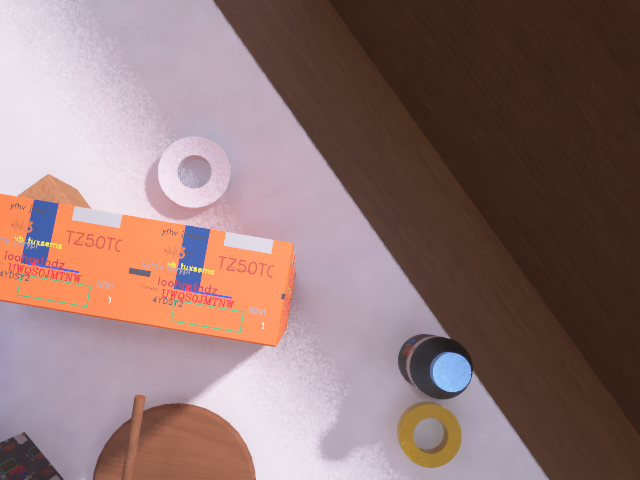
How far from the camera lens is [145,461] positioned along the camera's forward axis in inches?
24.46

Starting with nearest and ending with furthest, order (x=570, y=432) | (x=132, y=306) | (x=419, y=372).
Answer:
(x=132, y=306), (x=419, y=372), (x=570, y=432)

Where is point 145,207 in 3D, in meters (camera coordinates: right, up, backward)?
(-0.167, 0.031, -0.658)

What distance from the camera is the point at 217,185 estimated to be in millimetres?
643

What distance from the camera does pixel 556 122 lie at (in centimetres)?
95.0

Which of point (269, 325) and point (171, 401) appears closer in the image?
point (269, 325)

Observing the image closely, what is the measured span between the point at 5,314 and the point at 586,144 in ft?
2.393

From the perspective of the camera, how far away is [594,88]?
819 mm

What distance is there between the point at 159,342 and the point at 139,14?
320 millimetres

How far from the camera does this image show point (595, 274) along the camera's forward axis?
3.754 feet

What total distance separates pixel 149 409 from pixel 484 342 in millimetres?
971

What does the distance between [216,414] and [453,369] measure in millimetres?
231

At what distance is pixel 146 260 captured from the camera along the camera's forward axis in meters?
0.364

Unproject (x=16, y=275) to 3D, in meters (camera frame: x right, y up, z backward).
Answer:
(-0.159, -0.019, -0.361)

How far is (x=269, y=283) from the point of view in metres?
0.365

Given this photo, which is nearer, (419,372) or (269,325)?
(269,325)

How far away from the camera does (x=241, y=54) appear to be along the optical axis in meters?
0.676
